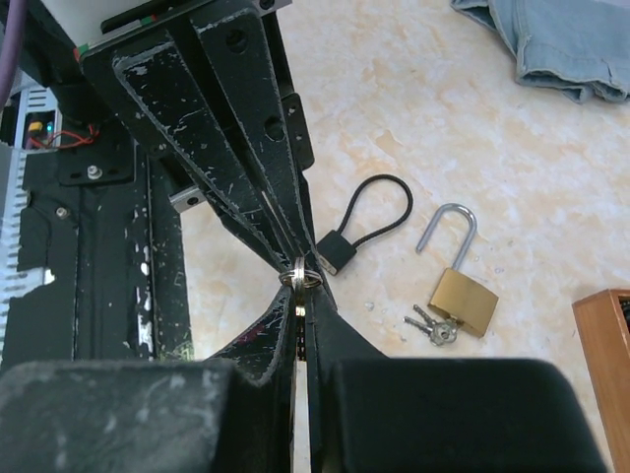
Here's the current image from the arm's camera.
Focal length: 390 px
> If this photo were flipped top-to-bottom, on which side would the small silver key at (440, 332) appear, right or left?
right
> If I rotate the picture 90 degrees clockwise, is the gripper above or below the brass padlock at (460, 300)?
above
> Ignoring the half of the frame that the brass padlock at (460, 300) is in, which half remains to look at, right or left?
left
